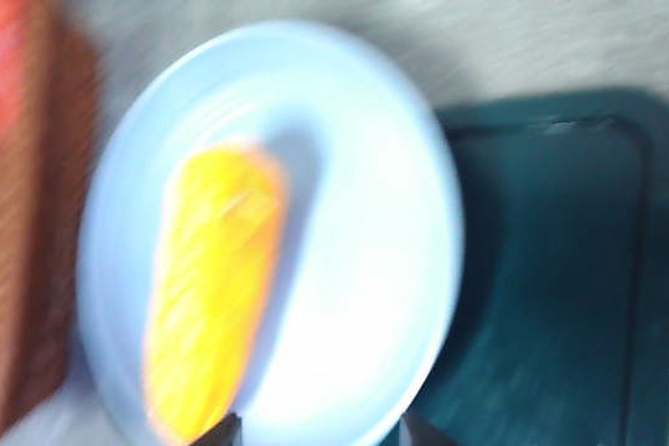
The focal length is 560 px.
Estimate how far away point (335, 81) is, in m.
0.238
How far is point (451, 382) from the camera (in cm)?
21.6
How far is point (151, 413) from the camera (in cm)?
25.9
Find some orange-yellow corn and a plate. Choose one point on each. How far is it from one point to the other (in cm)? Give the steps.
Orange-yellow corn: pixel (226, 203), depth ≈ 21.9 cm
Plate: pixel (354, 325), depth ≈ 23.6 cm
Offset in the image plane ≈ 7.1 cm
Depth offset = 23.6 - 21.9 = 1.7 cm
Straight-line distance = sqrt(offset in the image plane^2 + depth offset^2) = sqrt(7.1^2 + 1.7^2) = 7.3 cm
